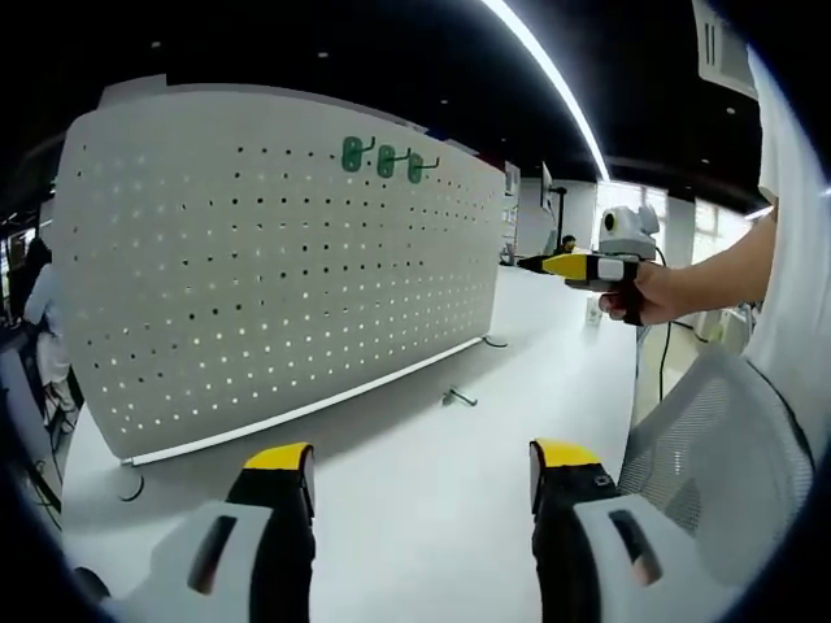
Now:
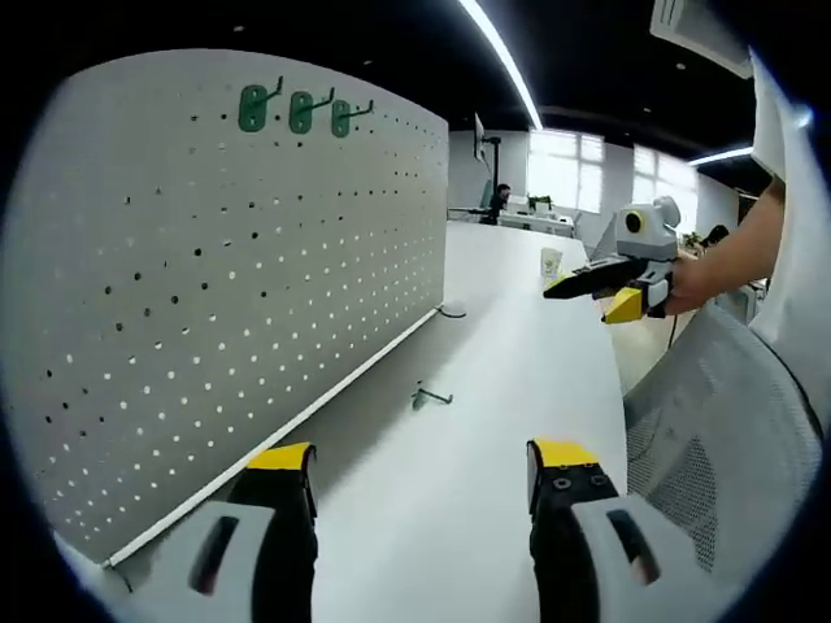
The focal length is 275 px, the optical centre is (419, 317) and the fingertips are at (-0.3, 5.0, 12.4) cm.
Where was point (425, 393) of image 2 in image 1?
[455, 394]
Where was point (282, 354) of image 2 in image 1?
[331, 343]
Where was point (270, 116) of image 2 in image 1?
[364, 162]
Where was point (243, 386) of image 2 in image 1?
[293, 358]
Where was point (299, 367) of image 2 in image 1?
[342, 357]
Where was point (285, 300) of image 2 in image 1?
[344, 302]
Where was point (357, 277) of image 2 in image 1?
[404, 296]
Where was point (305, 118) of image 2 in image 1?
[389, 167]
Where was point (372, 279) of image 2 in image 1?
[416, 300]
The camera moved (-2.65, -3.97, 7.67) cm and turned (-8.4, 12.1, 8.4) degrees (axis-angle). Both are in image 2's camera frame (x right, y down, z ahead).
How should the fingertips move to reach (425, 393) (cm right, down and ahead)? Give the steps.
In image 1: (455, 394)
Lens distortion: small
Without the rotation = (455, 394) rotated by (8.4, -12.1, -8.4) degrees = (404, 350)
Disparity in y = 350 - 393 = -43 px
Pixels from centre = 350 - 317 = 33 px
Depth = (focal length * move down - pixels from centre * move ahead) / disparity = (275 * (-3.97) - 33 * 7.67) / (-43) = (-1091.75 - 253.11) / (-43) = -1344.86 / (-43) = 31.3 cm
Right of the camera ≈ 0.7 cm
Down from the camera ≈ 8.9 cm
From the fingertips = (right, down, depth) - fingertips = (0.7, 8.9, 31.3) - (-0.3, 5.0, 12.4) = (1.0, 3.9, 18.9) cm
Between the fingers? no
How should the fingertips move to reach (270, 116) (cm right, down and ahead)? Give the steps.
In image 1: (364, 162)
Lens distortion: too large to triangulate
Depth by eye ≈ 15.5 cm
Right of the camera ≈ -12.3 cm
Down from the camera ≈ -16.6 cm
From the fingertips = (right, down, depth) - fingertips = (-12.3, -16.6, 15.5) - (-0.3, 5.0, 12.4) = (-12.0, -21.6, 3.1) cm
Between the fingers? no
